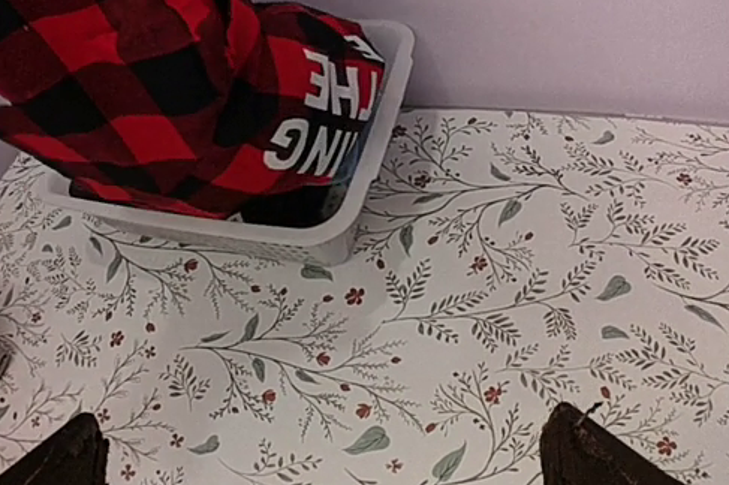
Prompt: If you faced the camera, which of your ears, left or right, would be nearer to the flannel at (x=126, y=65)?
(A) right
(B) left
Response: A

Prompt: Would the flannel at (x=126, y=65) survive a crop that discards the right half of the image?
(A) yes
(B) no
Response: A

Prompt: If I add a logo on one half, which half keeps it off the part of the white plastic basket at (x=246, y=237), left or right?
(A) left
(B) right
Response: B

